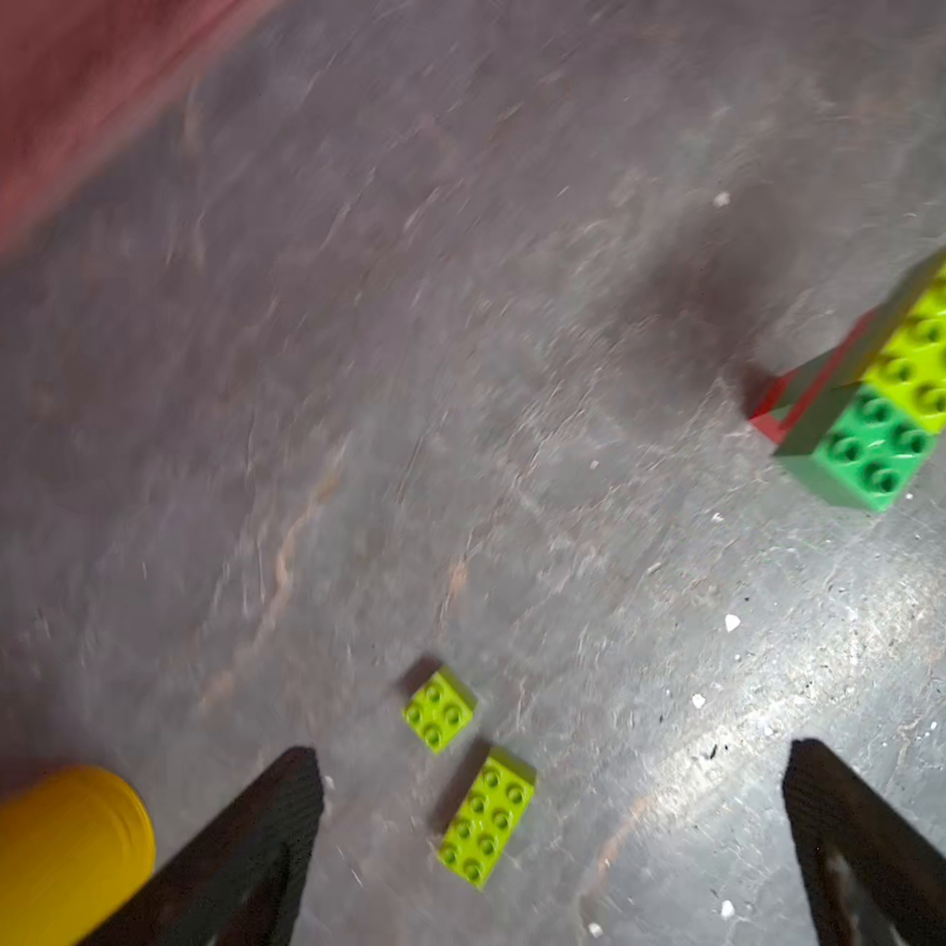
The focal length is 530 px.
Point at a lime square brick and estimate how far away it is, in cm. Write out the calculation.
Position in the image: (441, 711)
Opposite edges: (417, 733), (463, 687)
Size in the image = √((463 - 417)² + (733 - 687)²) = 65 px
Real size ≈ 3.6 cm
Depth = focal length × real size / size in the image = 530 × 3.6 / 65 = 29.4 cm
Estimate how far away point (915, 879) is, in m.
0.064
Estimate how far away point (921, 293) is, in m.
0.190
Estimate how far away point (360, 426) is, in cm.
33.6
